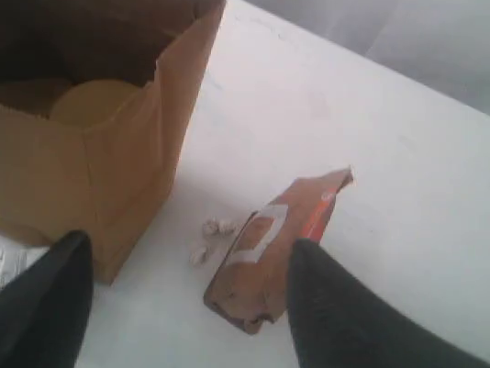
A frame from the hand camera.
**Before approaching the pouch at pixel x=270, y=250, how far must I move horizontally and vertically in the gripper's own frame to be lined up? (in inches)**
Right by 2.5 inches, down by 5.1 inches

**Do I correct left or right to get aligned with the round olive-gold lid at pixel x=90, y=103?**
Left

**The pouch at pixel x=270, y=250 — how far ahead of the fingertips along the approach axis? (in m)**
About 0.211 meters

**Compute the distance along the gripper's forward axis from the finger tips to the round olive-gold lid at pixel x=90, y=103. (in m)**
About 0.262 meters

